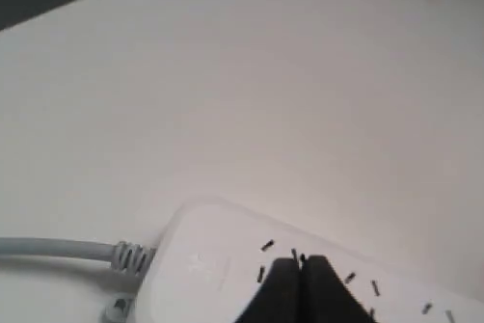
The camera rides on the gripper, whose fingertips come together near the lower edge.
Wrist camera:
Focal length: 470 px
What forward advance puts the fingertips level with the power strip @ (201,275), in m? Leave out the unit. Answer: 0.082
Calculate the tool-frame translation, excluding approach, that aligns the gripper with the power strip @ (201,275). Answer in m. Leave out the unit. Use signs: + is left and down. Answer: [+0.043, +0.039]
